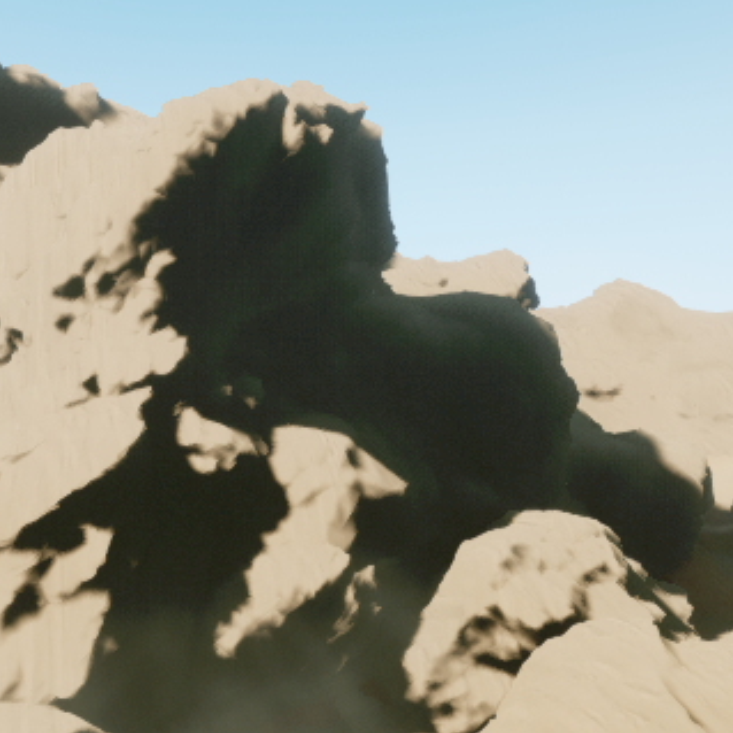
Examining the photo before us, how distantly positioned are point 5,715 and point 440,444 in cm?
3684

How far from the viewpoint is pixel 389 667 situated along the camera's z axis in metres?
46.1

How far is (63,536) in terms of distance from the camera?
39915 mm

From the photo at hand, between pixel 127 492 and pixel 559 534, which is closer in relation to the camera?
pixel 127 492

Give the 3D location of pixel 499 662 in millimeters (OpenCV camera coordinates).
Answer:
(8007, 18213, 47221)

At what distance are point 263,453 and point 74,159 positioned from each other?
35.6 metres

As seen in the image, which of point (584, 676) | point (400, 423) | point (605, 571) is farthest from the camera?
point (400, 423)

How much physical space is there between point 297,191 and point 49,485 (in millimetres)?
25477

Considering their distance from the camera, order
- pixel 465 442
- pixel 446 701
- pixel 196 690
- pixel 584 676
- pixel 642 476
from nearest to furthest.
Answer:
pixel 584 676 → pixel 196 690 → pixel 446 701 → pixel 465 442 → pixel 642 476

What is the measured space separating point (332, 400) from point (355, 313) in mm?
11443

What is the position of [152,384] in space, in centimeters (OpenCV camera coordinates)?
(-1407, 114, 4712)

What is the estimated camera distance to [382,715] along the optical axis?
4686cm

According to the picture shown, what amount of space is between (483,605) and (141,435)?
23.0m

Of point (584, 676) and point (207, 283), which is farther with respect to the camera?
point (207, 283)

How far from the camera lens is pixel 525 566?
46.5m

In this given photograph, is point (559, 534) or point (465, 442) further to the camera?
point (465, 442)

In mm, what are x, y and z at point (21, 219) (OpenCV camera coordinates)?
(-30229, -12866, 61527)

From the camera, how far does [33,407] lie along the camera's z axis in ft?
153

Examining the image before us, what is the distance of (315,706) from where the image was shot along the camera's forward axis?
47452 mm

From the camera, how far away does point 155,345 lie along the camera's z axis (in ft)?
156

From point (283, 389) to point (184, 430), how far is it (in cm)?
1085

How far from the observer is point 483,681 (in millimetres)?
46137

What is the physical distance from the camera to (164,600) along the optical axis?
4155cm
